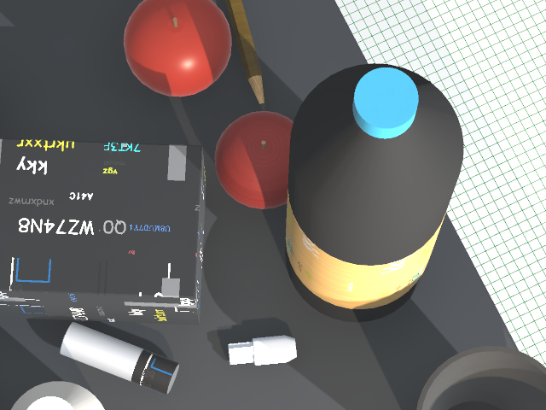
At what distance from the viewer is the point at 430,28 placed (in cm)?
214.4

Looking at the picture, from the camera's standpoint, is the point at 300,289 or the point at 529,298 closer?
the point at 300,289

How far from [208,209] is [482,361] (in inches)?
8.28

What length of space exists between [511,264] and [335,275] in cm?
102.8

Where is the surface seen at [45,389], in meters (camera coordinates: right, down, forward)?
(-0.128, 0.104, 1.080)

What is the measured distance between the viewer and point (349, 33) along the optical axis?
1232 millimetres

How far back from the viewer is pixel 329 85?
96.3 centimetres

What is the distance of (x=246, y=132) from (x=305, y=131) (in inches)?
8.06

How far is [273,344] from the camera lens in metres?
1.168

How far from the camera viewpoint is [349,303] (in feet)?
3.712

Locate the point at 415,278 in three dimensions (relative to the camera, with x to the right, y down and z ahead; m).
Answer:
(0.083, 0.043, 1.123)

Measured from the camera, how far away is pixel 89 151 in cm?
112.7

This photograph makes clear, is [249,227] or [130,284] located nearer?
[130,284]

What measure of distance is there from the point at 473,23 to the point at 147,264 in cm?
110.3

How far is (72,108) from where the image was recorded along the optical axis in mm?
1218

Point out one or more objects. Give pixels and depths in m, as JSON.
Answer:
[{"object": "battery", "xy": [119, 358], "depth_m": 1.156}]

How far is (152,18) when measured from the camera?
3.841 feet

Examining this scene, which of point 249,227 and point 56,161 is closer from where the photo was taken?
point 56,161
